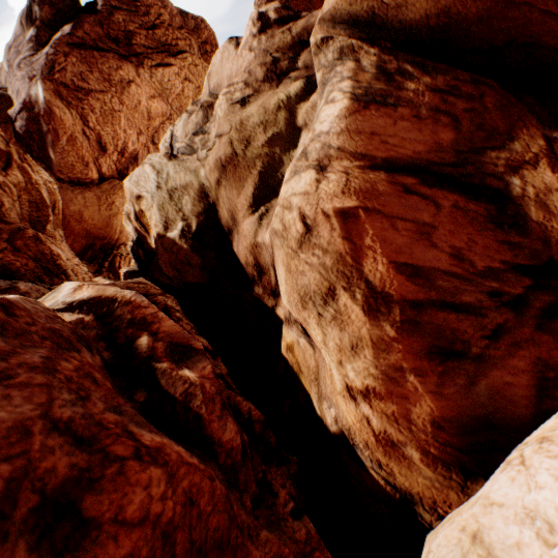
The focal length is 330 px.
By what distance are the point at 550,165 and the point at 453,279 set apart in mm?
2814

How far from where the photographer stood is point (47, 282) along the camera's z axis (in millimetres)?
8827

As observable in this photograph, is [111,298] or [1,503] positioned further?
[111,298]

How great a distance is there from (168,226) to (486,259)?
7.65 m

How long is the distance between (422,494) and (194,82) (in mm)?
31892

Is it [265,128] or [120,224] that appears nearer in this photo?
[265,128]

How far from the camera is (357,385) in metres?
4.54

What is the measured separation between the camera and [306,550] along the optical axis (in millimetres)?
4247

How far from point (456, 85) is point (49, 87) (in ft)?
88.3

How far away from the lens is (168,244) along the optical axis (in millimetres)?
9174

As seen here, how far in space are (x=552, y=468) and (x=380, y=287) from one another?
93.1 inches

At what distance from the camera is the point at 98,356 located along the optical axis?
431 centimetres

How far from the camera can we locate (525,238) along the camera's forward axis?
16.8ft

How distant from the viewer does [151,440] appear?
3.06 meters

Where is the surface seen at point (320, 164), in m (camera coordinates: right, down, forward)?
(0.64, -1.76, 5.03)

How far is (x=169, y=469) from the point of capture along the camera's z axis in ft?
9.40

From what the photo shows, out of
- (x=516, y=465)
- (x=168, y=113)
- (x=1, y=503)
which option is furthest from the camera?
(x=168, y=113)

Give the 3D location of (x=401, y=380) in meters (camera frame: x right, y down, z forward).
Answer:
(1.61, 1.33, 4.31)

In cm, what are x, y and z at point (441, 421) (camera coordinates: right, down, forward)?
(207, 181, 417)

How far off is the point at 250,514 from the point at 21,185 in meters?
10.7

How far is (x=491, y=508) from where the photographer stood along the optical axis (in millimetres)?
2995

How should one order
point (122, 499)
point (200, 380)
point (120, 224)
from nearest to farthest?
point (122, 499) → point (200, 380) → point (120, 224)

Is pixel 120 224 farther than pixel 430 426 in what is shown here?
Yes
